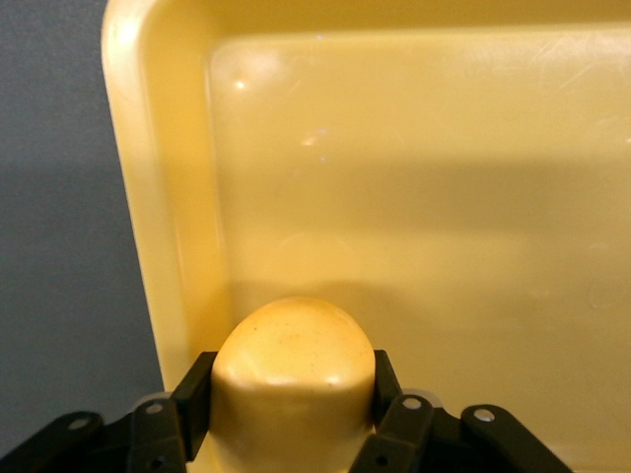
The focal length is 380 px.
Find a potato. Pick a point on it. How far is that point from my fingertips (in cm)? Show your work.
Where the fingertips would meet: at (294, 385), depth ~ 16.4 cm
Potato: at (294, 370), depth ~ 12.2 cm
Forward = object depth - fingertip depth = 12.2 - 16.4 = -4.2 cm
Right of the fingertips ~ 0.3 cm
Down from the fingertips ~ -2.1 cm
Straight-line distance = sqrt(forward**2 + right**2 + down**2) = sqrt((-4.2)**2 + 0.3**2 + (-2.1)**2) = 4.7 cm
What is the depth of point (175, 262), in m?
0.15
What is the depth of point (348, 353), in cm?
12.8
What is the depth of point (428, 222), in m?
0.16
